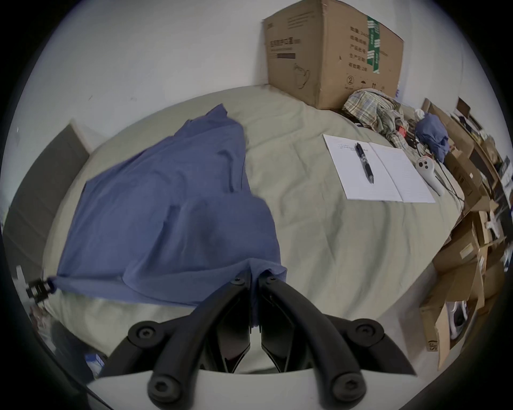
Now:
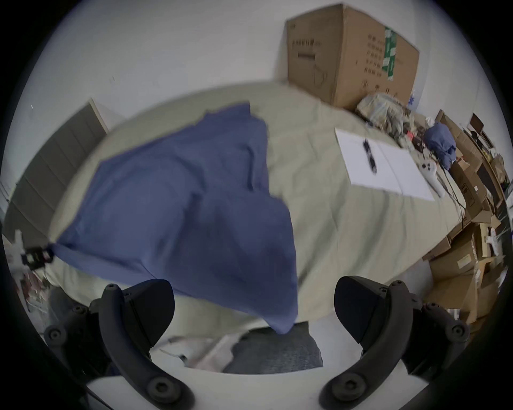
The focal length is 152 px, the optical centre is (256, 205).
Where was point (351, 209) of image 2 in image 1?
[349, 232]
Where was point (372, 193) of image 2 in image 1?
[371, 207]
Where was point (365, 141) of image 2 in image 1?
[358, 144]
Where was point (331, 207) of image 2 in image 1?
[326, 233]
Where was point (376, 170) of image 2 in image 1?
[373, 178]
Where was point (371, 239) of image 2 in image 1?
[374, 264]
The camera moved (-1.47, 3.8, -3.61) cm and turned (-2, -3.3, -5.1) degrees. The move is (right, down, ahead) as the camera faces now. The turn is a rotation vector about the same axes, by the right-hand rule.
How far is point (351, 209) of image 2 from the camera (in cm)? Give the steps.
Match in image 1: (349, 232)
Lens distortion: too large to triangulate
Depth by eye ≈ 22.3 cm
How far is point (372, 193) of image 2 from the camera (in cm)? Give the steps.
Match in image 1: (371, 207)
Lens distortion: too large to triangulate
Depth by eye ≈ 23.9 cm
